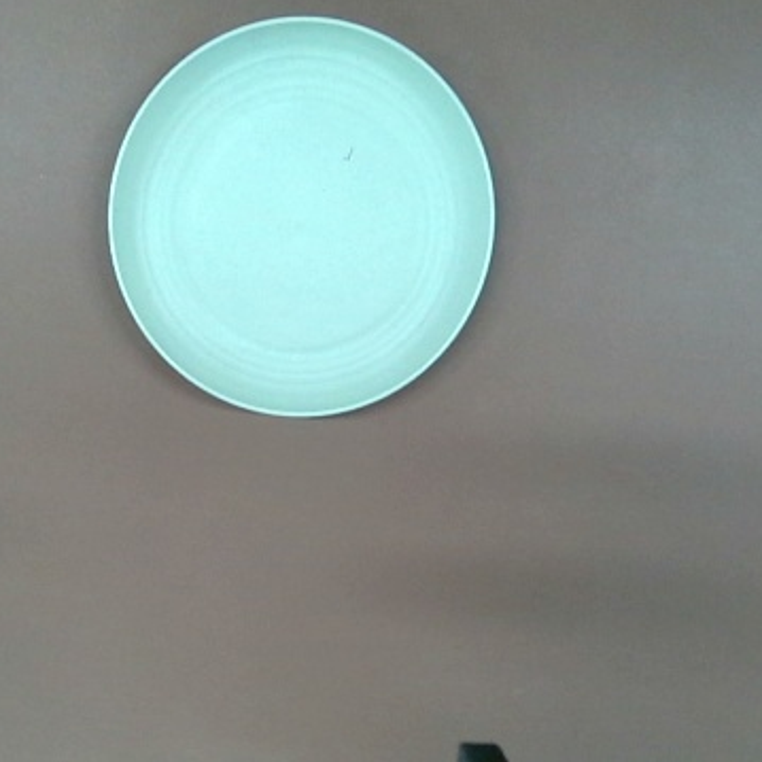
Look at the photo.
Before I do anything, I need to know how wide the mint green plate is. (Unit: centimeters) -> 22.5 cm
